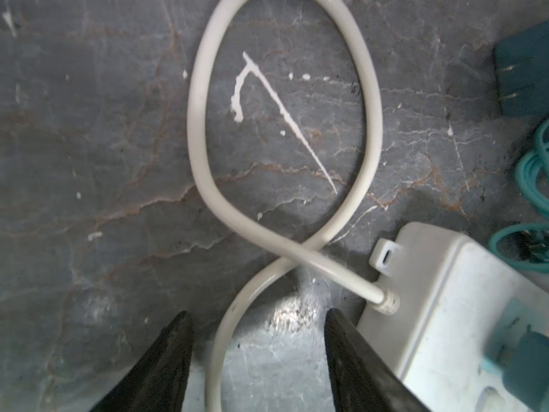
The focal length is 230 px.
Is the straight-line separation between the white power strip @ (455,285) and the gripper's fingertips at most 16 cm? (yes/no)
yes

Estimate from the photo: is the teal plug @ (528,52) more than 9 cm from the gripper's fingertips in a straight line? (yes/no)
yes

